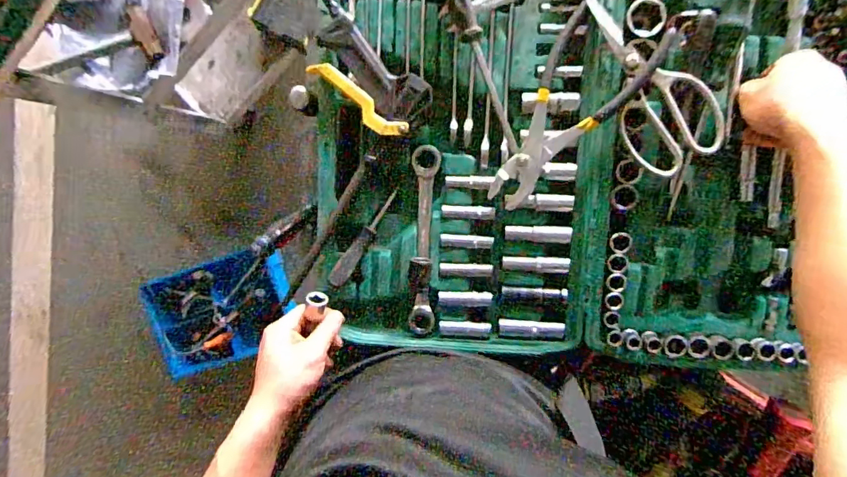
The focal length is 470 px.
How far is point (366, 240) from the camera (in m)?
0.553
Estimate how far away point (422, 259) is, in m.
0.568
